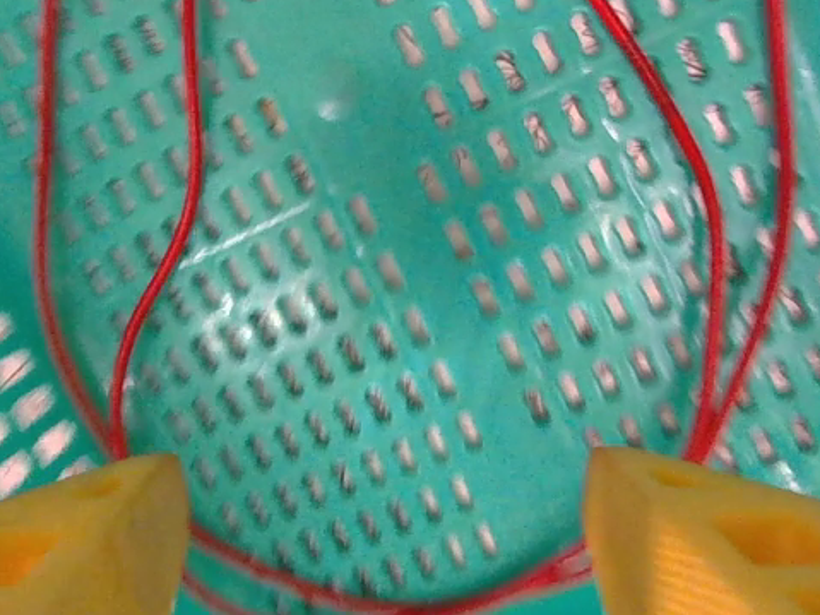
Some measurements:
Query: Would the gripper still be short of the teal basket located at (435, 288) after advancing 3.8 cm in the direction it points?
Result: Yes.
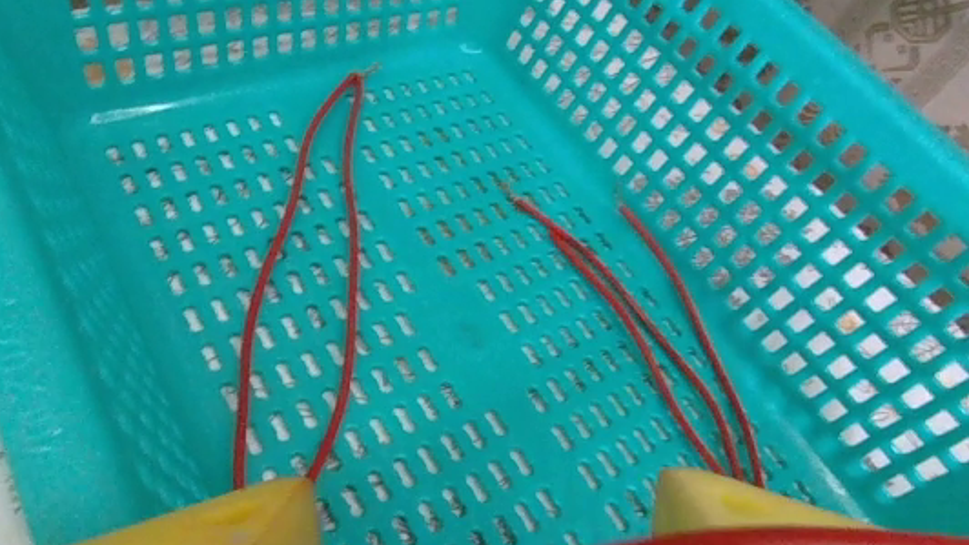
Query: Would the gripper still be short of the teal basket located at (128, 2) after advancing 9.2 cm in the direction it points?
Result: Yes.
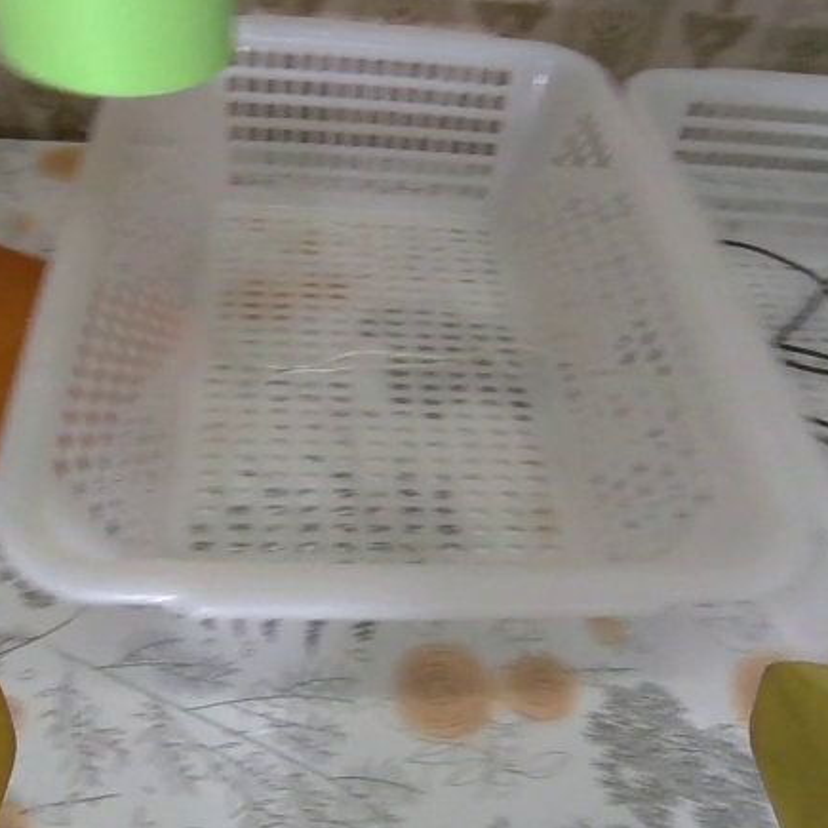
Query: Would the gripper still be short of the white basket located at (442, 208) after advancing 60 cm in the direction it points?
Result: No.
